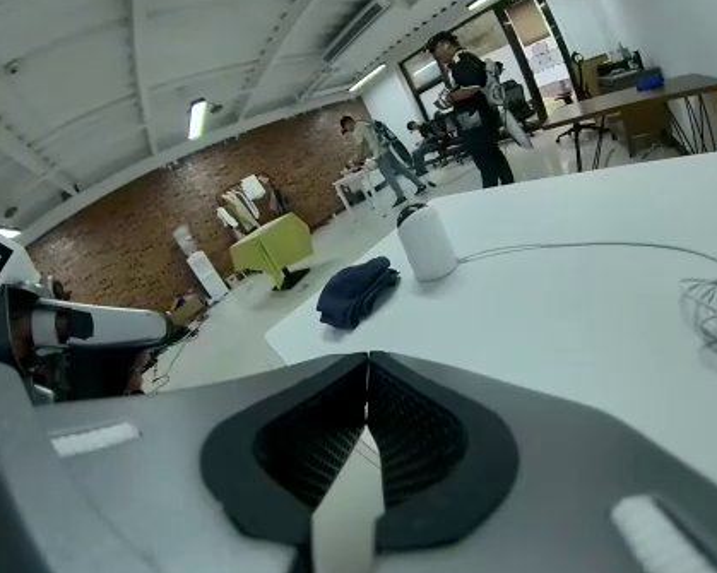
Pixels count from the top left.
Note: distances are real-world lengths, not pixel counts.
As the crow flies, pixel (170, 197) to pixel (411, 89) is 5.04 meters.
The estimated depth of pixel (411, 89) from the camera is 4.21 meters.
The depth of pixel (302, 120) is 4.75 meters.
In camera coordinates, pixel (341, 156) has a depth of 5.31 meters.
